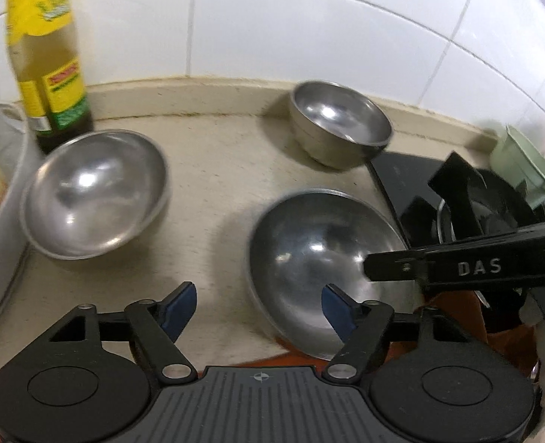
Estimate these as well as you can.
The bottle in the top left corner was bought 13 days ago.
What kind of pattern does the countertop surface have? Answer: The countertop has a fine speckled pattern.
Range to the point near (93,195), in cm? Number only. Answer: 19.5
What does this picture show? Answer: Shiny metal bowls sit on a speckled counter by a tiled wall, with a bottle at the left and black gripper parts in the foreground.
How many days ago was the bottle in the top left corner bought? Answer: It was bought 13 days ago.
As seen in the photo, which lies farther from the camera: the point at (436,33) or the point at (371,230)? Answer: point at (436,33)
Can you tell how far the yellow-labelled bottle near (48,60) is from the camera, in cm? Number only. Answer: 14.8
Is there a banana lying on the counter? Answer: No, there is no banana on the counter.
